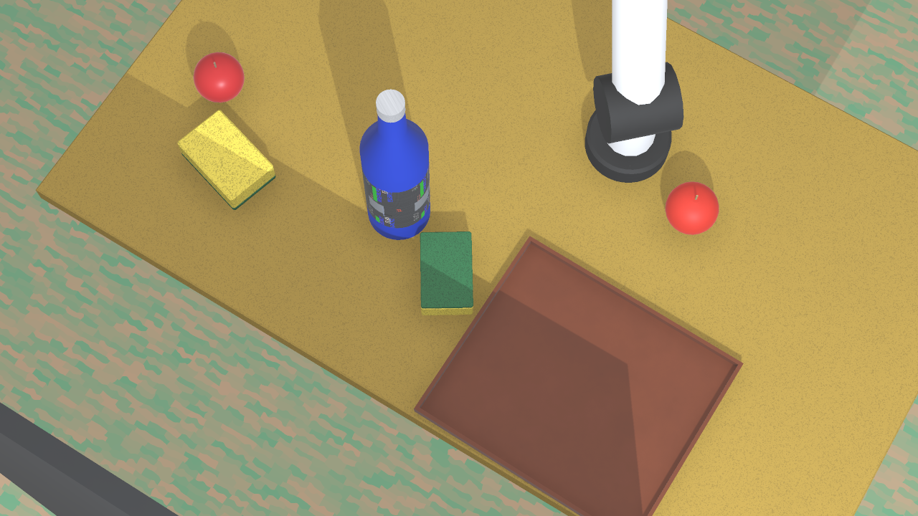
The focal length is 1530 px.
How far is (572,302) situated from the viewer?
5.941 feet

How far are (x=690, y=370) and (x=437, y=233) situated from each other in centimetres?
33.7

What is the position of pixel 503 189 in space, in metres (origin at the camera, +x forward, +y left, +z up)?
(1.863, -0.054, 0.084)

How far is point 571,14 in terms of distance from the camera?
6.385 feet

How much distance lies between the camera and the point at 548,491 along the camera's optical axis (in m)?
1.724

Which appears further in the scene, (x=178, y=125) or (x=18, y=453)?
(x=178, y=125)

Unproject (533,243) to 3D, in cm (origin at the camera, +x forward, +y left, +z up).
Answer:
(182.8, -9.0, 1.8)

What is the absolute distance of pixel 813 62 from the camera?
9.620 ft

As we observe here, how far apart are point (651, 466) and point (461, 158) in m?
0.443

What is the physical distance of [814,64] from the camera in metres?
2.931

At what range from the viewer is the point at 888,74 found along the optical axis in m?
2.925

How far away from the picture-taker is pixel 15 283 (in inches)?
108.95

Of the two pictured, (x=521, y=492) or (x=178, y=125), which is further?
(x=521, y=492)

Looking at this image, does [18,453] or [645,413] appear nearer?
[18,453]

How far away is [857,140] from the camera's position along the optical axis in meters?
1.889

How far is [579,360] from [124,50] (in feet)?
4.857

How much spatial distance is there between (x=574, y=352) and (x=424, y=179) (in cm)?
27.5
